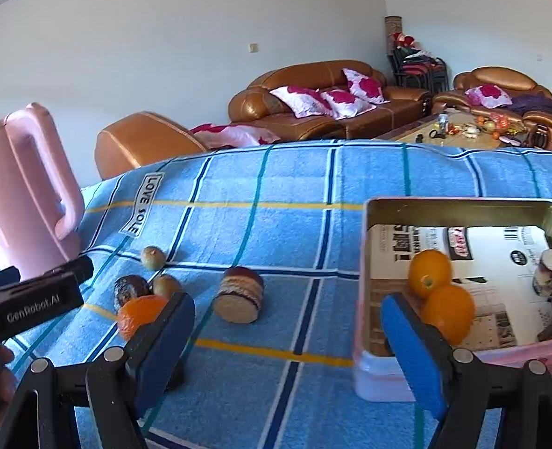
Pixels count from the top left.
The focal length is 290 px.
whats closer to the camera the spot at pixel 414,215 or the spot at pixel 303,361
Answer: The spot at pixel 303,361.
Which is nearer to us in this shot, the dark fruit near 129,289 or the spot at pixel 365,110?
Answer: The dark fruit near 129,289.
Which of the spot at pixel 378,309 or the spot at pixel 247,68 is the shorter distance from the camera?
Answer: The spot at pixel 378,309.
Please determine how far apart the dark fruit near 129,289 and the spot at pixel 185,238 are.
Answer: 9.8cm.
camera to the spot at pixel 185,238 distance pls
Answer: 30.0cm.
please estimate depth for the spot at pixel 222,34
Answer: 210.6cm.
